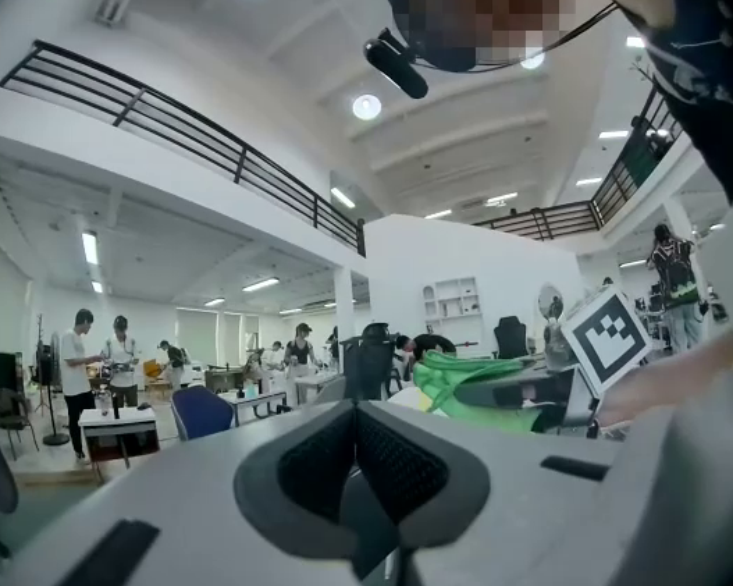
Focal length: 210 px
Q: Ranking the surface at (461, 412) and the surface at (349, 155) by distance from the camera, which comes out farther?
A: surface at (349, 155)
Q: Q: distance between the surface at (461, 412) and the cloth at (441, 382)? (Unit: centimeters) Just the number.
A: 4
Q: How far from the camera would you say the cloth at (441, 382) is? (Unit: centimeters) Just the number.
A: 23
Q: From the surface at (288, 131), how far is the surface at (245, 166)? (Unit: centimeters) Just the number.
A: 164
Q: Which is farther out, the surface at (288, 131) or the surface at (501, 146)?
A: surface at (501, 146)
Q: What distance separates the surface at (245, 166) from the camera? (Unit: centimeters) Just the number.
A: 228
